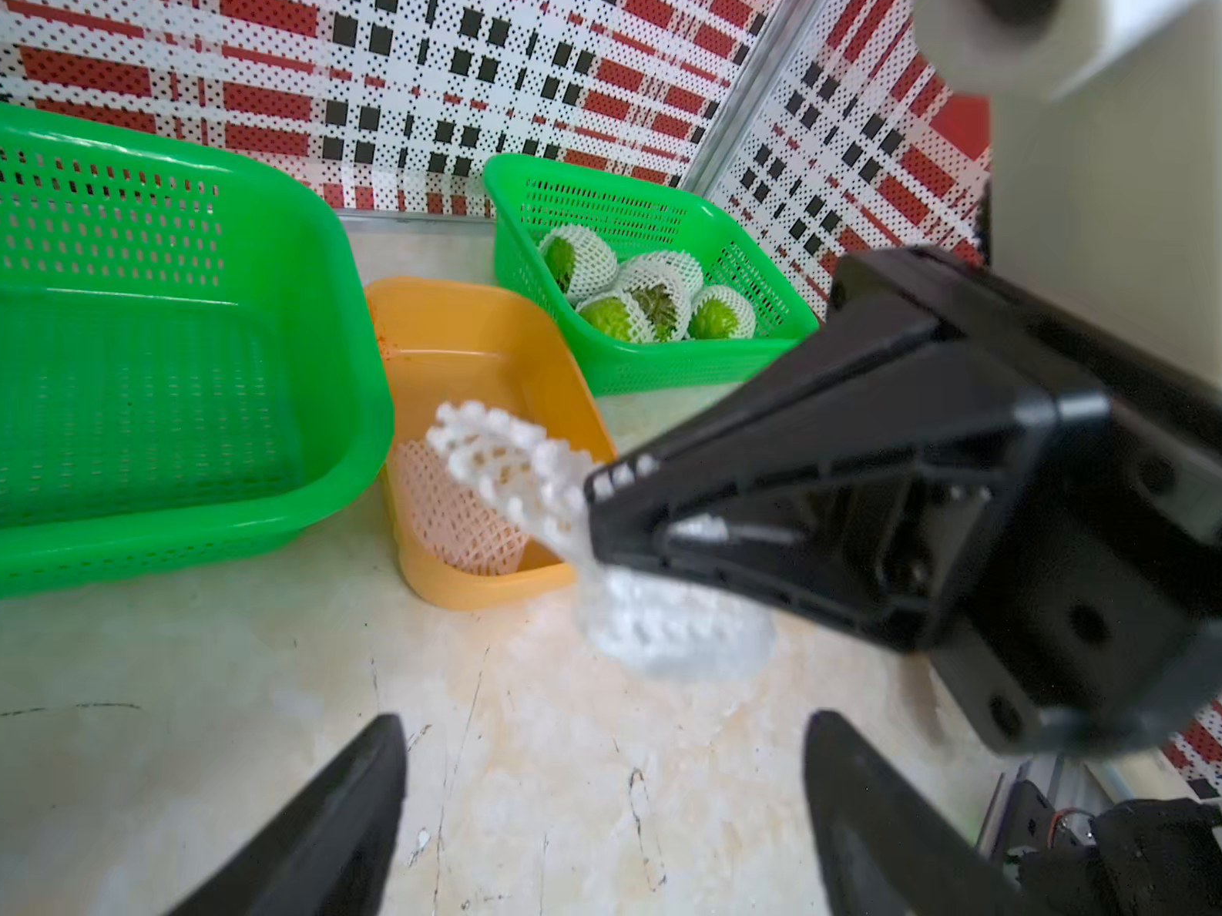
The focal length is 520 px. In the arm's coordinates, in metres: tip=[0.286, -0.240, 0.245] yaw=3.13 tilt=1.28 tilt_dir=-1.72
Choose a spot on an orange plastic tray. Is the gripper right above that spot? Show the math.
Orange plastic tray: pixel (478, 329)
Going straight down, the gripper lands at: (397, 899)
Error right in the image ≈ -0.036 m (measured in the arm's xy plane; from this camera angle, the point appears right of the landing spot)
Error up in the image ≈ 0.355 m
Image right, in the arm's axes = (cos(yaw), sin(yaw)) = (cos(3.13), sin(3.13)) = (-1.000, 0.012)
Image up, in the arm's axes = (-sin(yaw), cos(yaw)) = (-0.012, -1.000)
Move = error right × image right + error up × image up = -0.036 × (-1.000, 0.012) + 0.355 × (-0.012, -1.000) = (0.032, -0.355) m
Goal = tip + move = (0.286, -0.240) + (0.032, -0.355) = (0.318, -0.595) m
Length of the move = √(0.032² + (-0.355)²) = 0.356 m
Lined up (within 0.02 m)? 0.356 ≥ 0.02, so no
